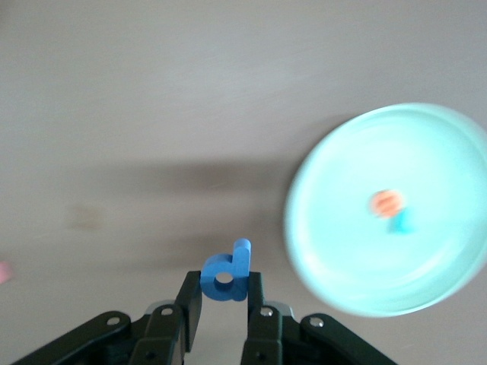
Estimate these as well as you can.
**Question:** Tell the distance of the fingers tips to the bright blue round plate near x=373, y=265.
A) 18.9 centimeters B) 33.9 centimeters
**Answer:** A) 18.9 centimeters

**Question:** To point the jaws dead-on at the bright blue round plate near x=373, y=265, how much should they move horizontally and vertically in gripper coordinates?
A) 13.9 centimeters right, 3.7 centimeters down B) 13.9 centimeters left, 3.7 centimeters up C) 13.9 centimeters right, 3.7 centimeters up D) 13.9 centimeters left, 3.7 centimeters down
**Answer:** A) 13.9 centimeters right, 3.7 centimeters down

